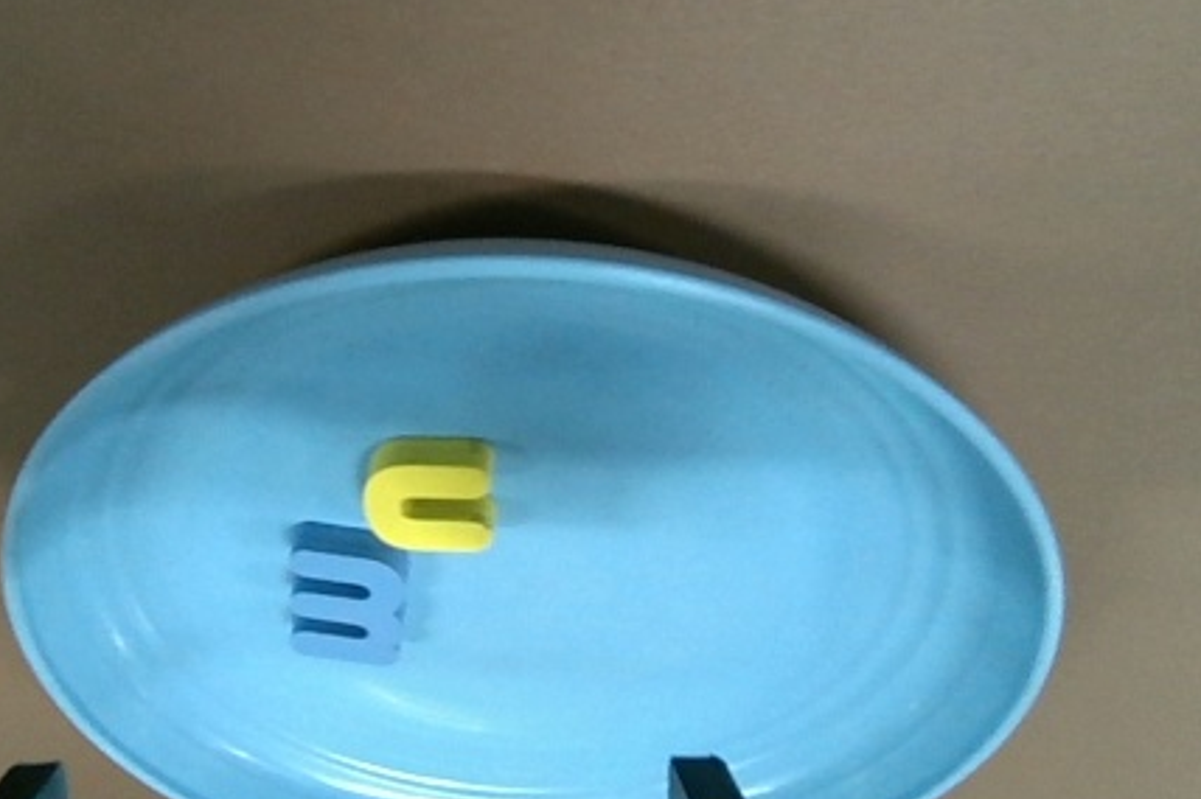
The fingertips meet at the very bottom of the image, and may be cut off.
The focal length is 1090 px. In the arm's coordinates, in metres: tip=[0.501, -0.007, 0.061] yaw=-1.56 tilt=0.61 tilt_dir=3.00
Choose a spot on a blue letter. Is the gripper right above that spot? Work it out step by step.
Blue letter: pixel (354, 592)
Going straight down, the gripper lands at: (410, 523)
Offset right in the picture ≈ -0.013 m
Offset up in the picture ≈ -0.027 m
Picture right, in the arm's axes = (cos(yaw), sin(yaw)) = (cos(-1.56), sin(-1.56)) = (0.011, -1.000)
Picture up, in the arm's axes = (-sin(yaw), cos(yaw)) = (1.000, 0.011)
Move = offset right * picture right + offset up * picture up = -0.013 * (0.011, -1.000) + (-0.027) * (1.000, 0.011) = (-0.027, 0.013) m
New position = tip + move = (0.501, -0.007) + (-0.027, 0.013) = (0.474, 0.006) m
Distance to move = sqrt((-0.027)^2 + 0.013^2) = 0.030 m
Lined up (within 0.02 m)? 0.030 >= 0.02, so no
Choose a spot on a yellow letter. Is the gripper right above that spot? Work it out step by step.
Yellow letter: pixel (430, 489)
Going straight down, the gripper lands at: (410, 523)
Offset right in the picture ≈ 0.004 m
Offset up in the picture ≈ 0.008 m
Picture right, in the arm's axes = (cos(yaw), sin(yaw)) = (cos(-1.56), sin(-1.56)) = (0.011, -1.000)
Picture up, in the arm's axes = (-sin(yaw), cos(yaw)) = (1.000, 0.011)
Move = offset right * picture right + offset up * picture up = 0.004 * (0.011, -1.000) + 0.008 * (1.000, 0.011) = (0.008, -0.004) m
New position = tip + move = (0.501, -0.007) + (0.008, -0.004) = (0.509, -0.011) m
Distance to move = sqrt(0.008^2 + (-0.004)^2) = 0.009 m
Lined up (within 0.02 m)? 0.009 < 0.02, so yes
